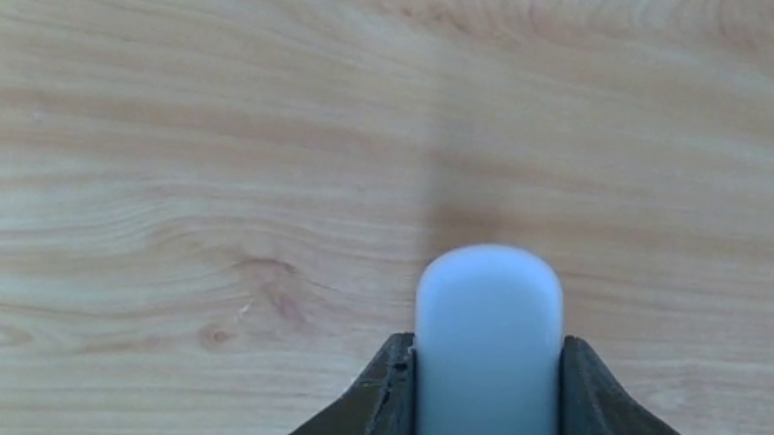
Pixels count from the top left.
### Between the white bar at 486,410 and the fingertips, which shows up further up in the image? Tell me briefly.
In the image, the fingertips appear further up.

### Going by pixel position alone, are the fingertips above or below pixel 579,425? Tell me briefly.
In the photo, the fingertips are above pixel 579,425.

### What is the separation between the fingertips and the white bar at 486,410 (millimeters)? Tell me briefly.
Close to 23 mm.

